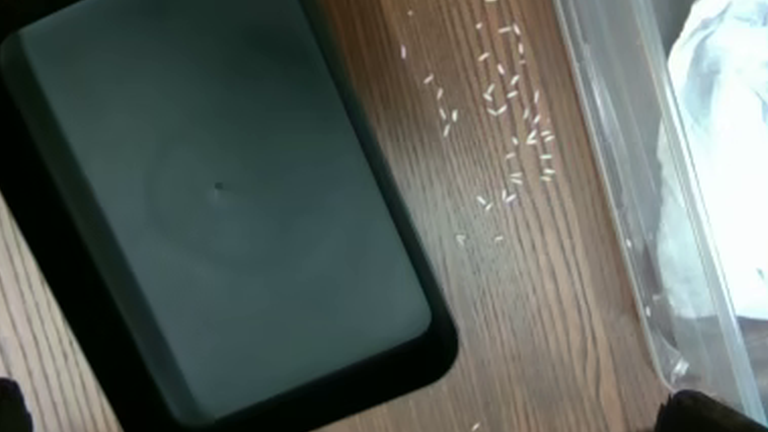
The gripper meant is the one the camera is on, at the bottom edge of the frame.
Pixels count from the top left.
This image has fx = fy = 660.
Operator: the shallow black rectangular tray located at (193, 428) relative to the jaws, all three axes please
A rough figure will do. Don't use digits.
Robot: Nine centimetres to the left, twenty-three centimetres down, twenty-two centimetres forward
